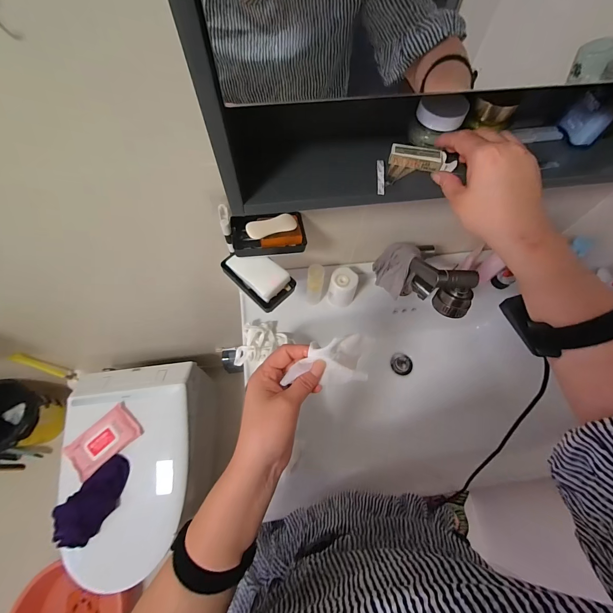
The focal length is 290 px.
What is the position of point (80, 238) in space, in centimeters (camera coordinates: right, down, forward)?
(-81.9, -24.8, 106.5)

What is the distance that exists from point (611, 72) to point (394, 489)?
2.894ft

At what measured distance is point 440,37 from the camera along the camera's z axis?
1.462 ft

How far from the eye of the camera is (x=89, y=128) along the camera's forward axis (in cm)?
102.2

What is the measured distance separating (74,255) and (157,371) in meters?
0.516

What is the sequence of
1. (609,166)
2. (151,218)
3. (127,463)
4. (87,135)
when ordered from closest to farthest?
(609,166)
(127,463)
(87,135)
(151,218)

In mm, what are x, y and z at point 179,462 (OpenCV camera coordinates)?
(-418, 511, 961)

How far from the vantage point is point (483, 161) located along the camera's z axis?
0.276 m

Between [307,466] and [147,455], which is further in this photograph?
[147,455]

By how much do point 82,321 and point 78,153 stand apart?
0.625m

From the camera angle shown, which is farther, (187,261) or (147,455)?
(187,261)

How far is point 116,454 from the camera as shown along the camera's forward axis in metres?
0.887

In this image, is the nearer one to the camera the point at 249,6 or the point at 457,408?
the point at 249,6

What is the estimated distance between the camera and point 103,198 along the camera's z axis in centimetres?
110.7

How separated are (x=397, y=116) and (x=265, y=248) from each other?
0.886 feet

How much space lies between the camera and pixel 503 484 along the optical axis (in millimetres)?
1179

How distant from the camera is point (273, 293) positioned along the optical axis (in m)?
0.511

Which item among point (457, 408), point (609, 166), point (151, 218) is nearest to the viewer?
point (609, 166)

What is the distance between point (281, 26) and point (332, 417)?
811 millimetres

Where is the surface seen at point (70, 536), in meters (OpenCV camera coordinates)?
(-0.657, 0.640, 0.818)

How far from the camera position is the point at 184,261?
1.497 meters

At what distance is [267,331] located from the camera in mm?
658

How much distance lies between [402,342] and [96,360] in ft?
4.193
